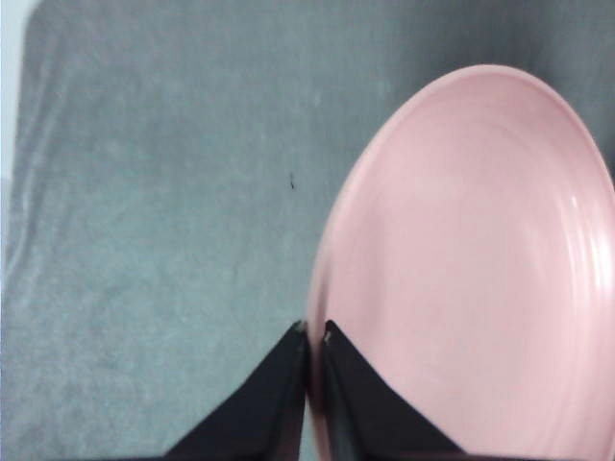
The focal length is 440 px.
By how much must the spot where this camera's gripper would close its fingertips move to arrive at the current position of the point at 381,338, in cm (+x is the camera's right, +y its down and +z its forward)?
(2.2, 0.7, 2.6)

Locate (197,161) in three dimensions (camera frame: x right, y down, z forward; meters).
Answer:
(-0.123, -0.073, 0.459)

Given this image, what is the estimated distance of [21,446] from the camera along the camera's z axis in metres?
0.456

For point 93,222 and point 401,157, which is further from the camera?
point 93,222

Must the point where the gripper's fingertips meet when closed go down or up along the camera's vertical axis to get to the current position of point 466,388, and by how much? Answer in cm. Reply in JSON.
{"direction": "down", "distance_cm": 3.2}

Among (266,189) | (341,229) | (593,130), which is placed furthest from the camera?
(266,189)

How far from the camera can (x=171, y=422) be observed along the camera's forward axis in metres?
0.417

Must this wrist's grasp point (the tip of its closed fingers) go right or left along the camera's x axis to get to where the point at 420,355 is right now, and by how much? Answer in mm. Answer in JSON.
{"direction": "right", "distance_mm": 38}

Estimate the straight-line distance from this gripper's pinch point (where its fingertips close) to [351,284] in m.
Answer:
0.023

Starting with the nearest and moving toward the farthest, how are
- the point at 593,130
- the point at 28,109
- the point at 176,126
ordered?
the point at 593,130
the point at 176,126
the point at 28,109

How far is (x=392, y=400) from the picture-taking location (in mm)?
81

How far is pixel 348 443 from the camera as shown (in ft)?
0.267

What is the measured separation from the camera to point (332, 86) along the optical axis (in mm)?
431

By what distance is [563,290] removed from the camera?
208 millimetres

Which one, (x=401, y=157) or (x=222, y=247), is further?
(x=222, y=247)

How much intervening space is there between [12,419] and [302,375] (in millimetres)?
512

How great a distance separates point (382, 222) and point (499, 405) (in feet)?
0.325

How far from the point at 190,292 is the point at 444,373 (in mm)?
320

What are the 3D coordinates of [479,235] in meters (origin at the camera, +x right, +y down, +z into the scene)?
(0.067, 0.002, 0.180)

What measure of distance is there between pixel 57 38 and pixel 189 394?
46.3cm

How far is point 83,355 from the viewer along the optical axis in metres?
0.456

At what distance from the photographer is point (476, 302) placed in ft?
0.584

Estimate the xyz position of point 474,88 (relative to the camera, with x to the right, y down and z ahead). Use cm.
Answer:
(5.8, -5.2, 16.1)

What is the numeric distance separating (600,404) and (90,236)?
47.4cm

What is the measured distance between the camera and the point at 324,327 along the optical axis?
116 millimetres

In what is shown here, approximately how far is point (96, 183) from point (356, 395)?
0.486 metres

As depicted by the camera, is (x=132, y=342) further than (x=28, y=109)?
No
